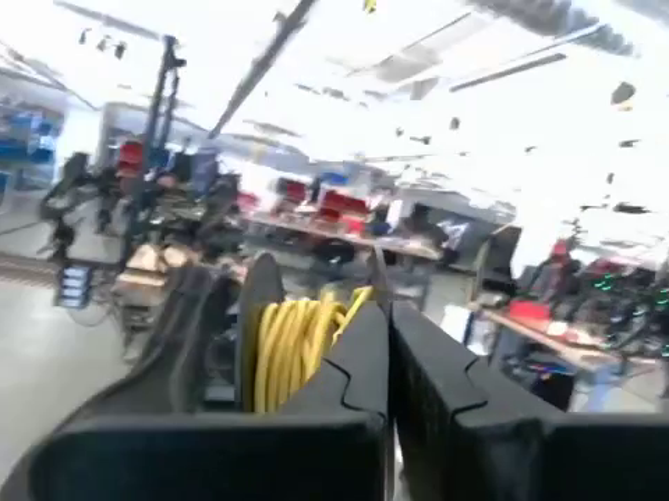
Estimate the camera's range to the spot at pixel (325, 169). [feet] Roughly is fine.
Answer: 16
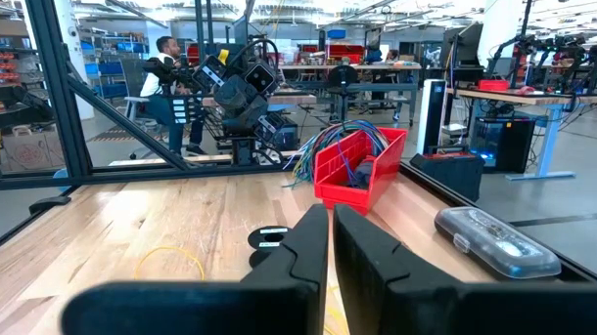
Estimate the camera's range to the spot at pixel (574, 188). [feet] Roughly is fine.
Answer: 8
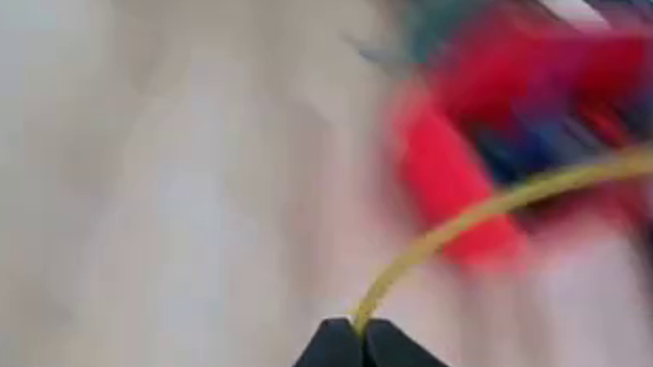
Estimate the camera's range to the spot at pixel (288, 250). [feet] Roughly is fine.
Answer: 1
